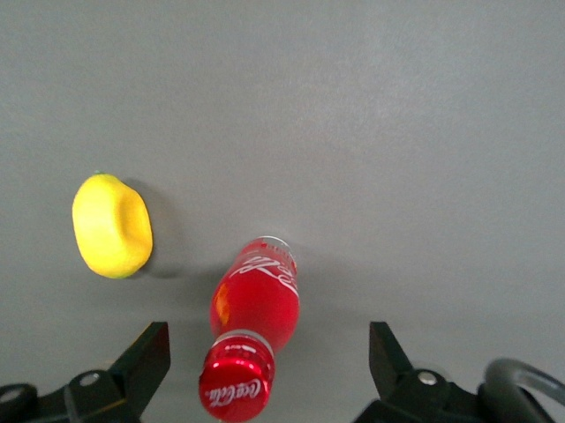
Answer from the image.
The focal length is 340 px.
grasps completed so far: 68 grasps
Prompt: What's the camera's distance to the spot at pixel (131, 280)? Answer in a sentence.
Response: It's roughly 29.7 centimeters from the lens.

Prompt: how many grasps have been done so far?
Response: 68 grasps have been done so far.

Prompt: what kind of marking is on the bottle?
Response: it has white coca-cola style lettering on it.

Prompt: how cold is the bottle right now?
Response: i can't tell its temperature from a photo.

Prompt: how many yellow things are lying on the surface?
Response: just one

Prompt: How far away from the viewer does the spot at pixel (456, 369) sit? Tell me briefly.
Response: 31.1 centimeters or so.

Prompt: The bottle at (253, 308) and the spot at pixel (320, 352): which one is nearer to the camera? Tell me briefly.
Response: Looks like the bottle at (253, 308).

